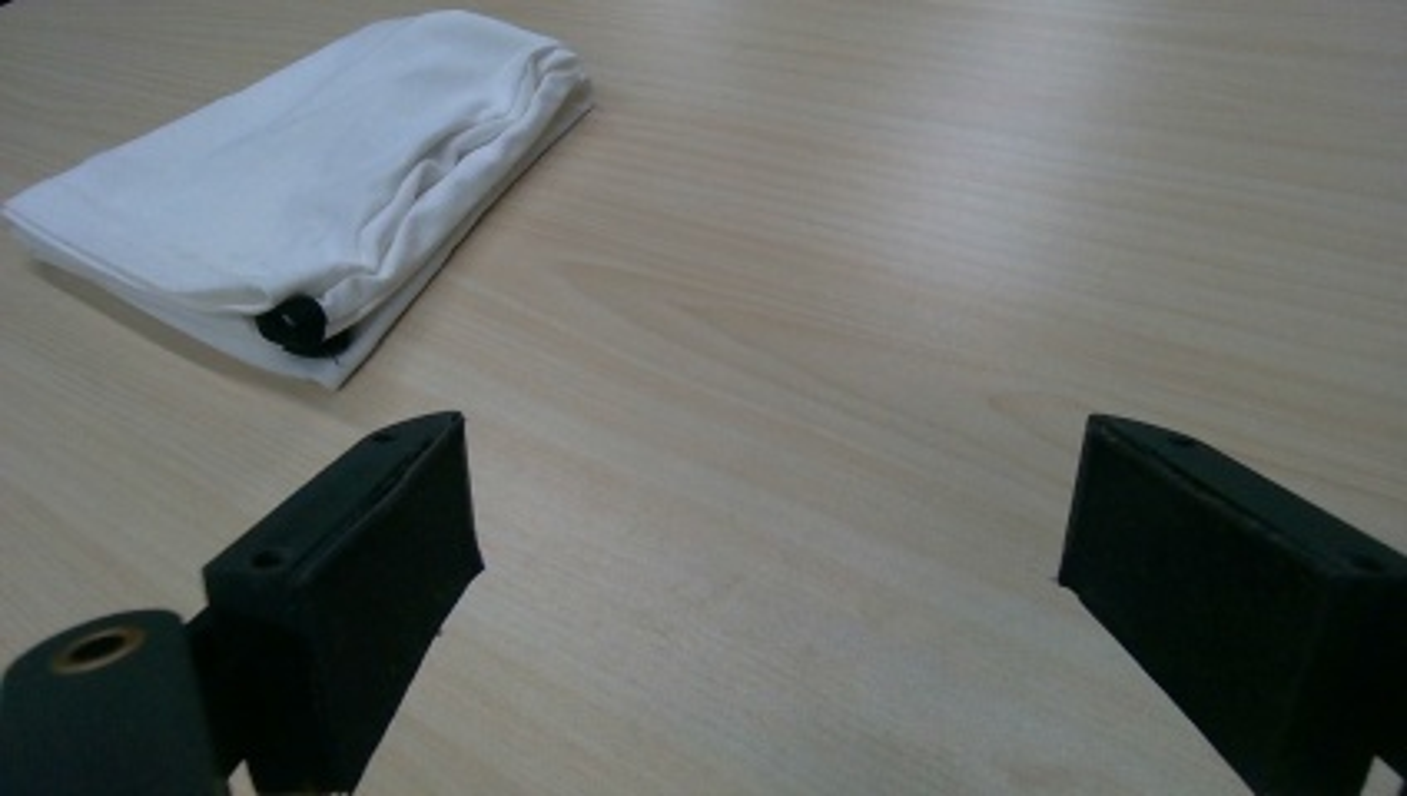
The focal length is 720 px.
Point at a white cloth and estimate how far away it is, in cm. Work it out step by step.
Pixel: (310, 190)
Edge pixels: (141, 307), (590, 92)
Size in the image = sqrt((590 - 141)^2 + (307 - 92)^2) = 498 px
Real size: about 18.9 cm
Distance from the camera = focal length * real size / size in the image = 720 * 18.9 / 498 = 27.3 cm
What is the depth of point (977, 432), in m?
0.191
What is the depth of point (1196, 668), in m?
0.078
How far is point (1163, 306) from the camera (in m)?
0.210
